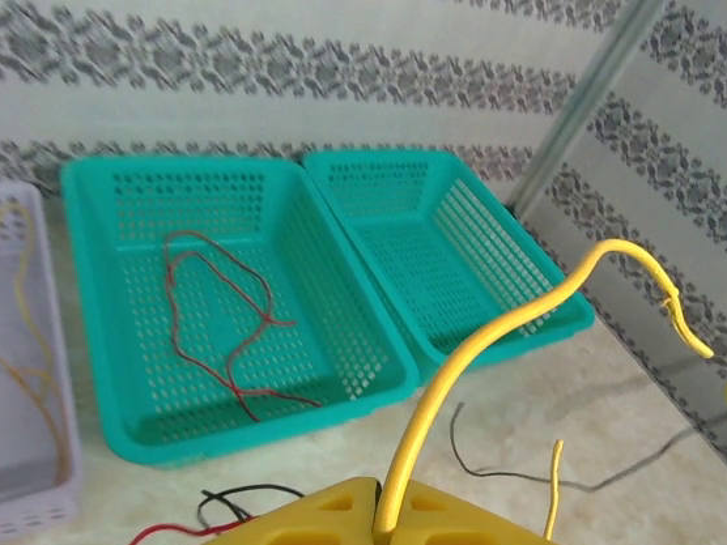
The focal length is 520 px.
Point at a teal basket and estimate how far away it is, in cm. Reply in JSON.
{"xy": [343, 358], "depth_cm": 54.7}
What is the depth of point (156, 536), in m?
0.41
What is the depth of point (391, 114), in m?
0.70
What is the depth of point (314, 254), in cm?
59.2
